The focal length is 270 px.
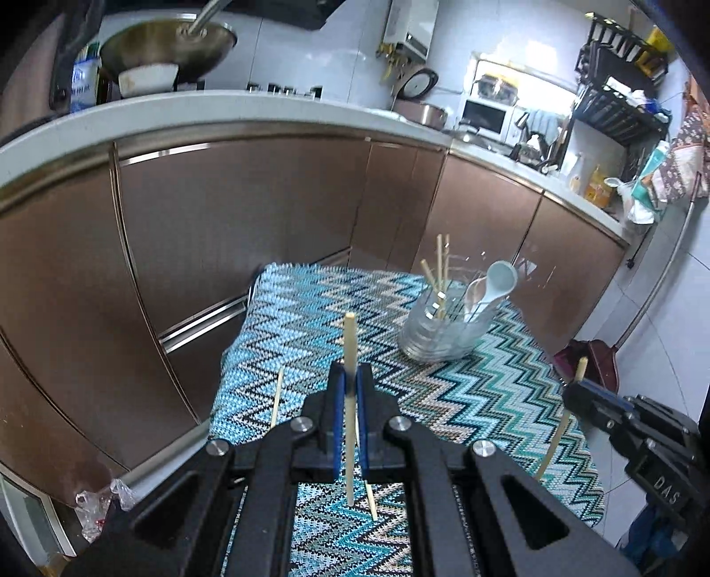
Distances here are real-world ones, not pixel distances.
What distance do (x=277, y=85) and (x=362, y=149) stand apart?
34.7 centimetres

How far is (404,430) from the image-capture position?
0.08 meters

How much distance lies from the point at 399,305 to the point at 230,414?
1.169ft

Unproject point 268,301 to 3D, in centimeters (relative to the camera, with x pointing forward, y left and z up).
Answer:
(46.3, 14.5, -0.4)

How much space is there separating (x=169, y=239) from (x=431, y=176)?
3.235ft

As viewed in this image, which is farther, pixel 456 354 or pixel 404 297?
pixel 404 297

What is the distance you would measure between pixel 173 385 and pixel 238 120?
50.5 cm

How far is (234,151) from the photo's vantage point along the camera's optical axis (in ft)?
1.12

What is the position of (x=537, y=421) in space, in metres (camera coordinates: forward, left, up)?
(0.339, -0.307, -0.203)

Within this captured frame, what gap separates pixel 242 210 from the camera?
42.1 cm

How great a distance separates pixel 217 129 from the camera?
0.974 feet

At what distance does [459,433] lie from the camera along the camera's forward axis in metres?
0.32

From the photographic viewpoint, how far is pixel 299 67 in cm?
81.0

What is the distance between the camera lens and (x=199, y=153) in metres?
0.30

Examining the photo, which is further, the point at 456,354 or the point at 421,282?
the point at 421,282

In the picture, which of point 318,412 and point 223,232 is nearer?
point 318,412

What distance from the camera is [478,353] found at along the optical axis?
0.45m

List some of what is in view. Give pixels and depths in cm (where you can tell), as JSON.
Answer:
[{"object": "wooden chopstick", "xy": [349, 346], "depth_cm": 12.2}, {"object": "wok", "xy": [168, 45]}, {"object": "red dustpan", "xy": [593, 358]}, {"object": "zigzag cloth", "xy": [310, 311], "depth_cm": 46.3}, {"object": "clear holder", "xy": [439, 331]}]
